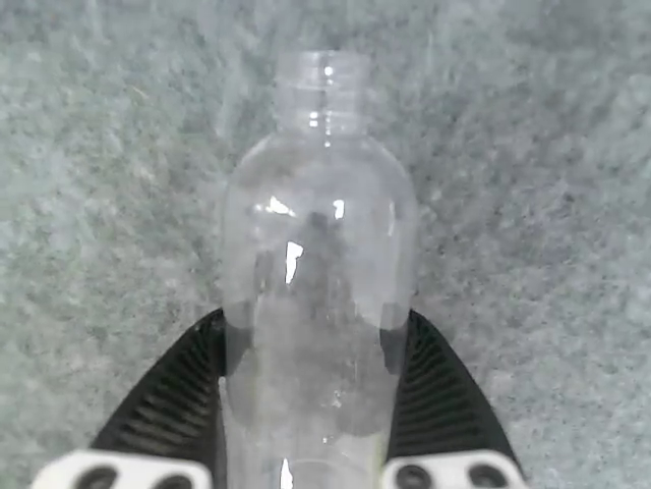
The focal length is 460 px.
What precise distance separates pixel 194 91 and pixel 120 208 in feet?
0.117

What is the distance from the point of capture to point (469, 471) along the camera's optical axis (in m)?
0.076

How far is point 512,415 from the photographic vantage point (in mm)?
150

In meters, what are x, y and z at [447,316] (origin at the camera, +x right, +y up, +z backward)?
(0.034, -0.021, -0.137)

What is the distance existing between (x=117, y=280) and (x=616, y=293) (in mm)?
145

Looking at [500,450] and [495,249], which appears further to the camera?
[495,249]

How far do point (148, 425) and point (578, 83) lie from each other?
0.128 metres

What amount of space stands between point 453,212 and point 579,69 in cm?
4.8

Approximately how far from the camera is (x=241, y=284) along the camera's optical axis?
122mm

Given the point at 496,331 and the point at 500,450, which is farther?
the point at 496,331

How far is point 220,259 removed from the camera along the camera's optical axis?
12.3 cm

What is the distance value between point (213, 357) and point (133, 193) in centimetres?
4.6

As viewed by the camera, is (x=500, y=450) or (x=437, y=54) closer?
(x=500, y=450)

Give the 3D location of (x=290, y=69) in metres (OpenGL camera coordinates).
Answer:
(-0.011, 0.043, -0.111)

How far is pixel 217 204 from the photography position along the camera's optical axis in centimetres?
12.0

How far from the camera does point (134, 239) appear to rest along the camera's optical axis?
12.1cm

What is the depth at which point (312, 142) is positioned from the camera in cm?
11.2

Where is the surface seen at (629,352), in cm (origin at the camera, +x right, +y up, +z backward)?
(9.4, -3.4, -14.7)

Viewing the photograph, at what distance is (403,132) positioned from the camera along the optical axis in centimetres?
11.9

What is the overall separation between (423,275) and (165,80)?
84mm

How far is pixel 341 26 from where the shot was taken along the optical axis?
0.111 meters
